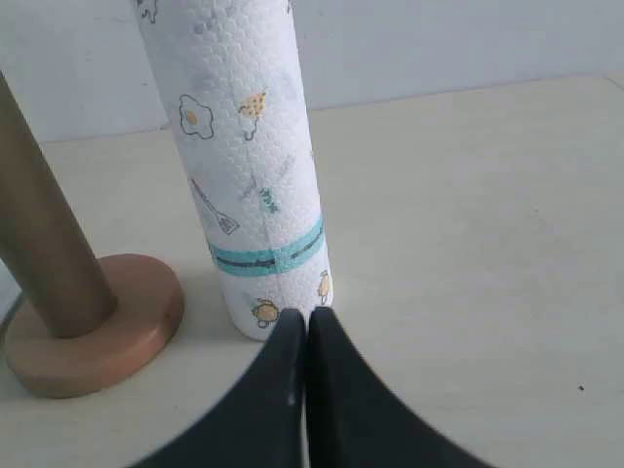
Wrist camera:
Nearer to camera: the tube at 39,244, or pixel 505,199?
The tube at 39,244, I think.
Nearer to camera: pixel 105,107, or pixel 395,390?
Pixel 395,390, I think.
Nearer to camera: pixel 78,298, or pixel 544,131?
Pixel 78,298, I think.
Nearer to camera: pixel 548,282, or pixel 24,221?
Pixel 24,221, I think.
